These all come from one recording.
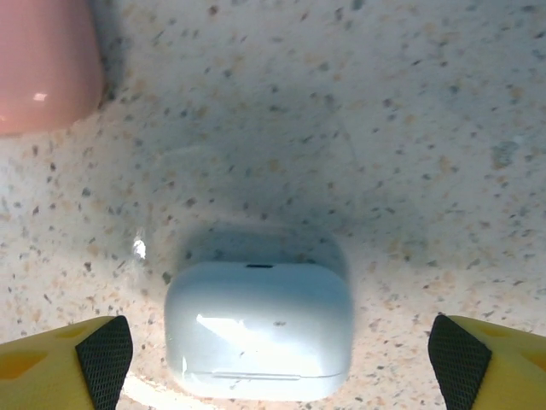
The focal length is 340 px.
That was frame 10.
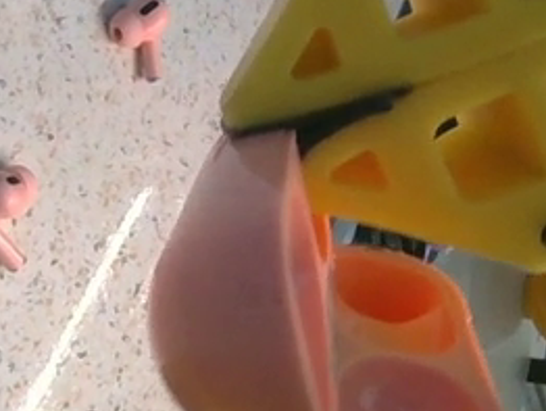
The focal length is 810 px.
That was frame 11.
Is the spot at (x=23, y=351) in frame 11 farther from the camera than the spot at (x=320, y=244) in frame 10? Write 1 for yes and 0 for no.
1
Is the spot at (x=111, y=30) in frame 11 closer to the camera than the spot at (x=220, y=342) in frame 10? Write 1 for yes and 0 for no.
0
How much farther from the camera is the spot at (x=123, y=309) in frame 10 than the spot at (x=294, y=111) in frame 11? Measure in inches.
1.2 inches
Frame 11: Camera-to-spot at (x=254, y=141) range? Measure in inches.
3.5 inches
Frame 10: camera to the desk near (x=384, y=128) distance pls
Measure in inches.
4.0 inches
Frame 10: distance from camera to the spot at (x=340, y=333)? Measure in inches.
3.9 inches
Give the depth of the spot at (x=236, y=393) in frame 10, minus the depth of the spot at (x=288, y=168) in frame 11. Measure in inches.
0.9 inches
